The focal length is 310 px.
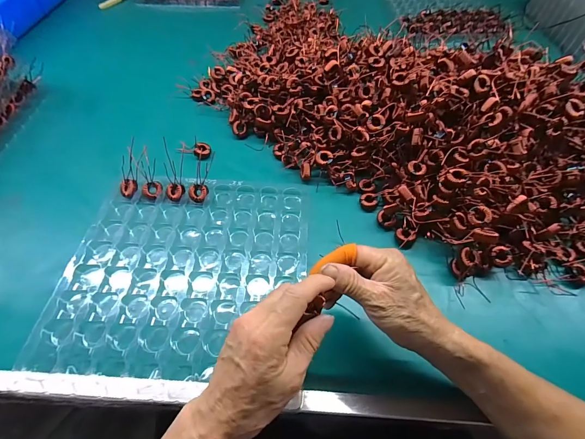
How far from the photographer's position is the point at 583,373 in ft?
1.104

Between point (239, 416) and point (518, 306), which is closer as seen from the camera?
point (239, 416)

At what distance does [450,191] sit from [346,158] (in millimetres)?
163

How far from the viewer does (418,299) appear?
0.264m

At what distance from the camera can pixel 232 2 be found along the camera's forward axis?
0.831 meters

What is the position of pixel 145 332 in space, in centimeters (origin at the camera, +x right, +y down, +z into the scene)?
(-16.2, 12.5, 34.0)

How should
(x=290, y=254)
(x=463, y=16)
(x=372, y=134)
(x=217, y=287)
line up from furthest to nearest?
(x=463, y=16), (x=372, y=134), (x=290, y=254), (x=217, y=287)

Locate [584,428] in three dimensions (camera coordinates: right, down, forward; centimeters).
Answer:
(24.3, 17.4, 25.6)

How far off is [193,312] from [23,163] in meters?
0.403

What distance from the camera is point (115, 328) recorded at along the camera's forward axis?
0.341m

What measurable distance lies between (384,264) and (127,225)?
0.337 m

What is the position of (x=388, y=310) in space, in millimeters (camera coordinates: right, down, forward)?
(82, 77, 263)

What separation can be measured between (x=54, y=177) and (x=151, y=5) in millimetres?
613

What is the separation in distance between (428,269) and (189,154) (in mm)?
400

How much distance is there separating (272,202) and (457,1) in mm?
857

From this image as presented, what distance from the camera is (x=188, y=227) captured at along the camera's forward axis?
0.423m

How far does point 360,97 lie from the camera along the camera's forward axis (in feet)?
1.584

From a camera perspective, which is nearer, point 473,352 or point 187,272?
point 473,352

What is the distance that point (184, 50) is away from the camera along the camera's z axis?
2.232 feet

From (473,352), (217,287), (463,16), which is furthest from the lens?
(463,16)

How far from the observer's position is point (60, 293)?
35.2 centimetres

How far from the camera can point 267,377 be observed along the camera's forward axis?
0.214 meters

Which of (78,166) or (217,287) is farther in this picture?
(78,166)
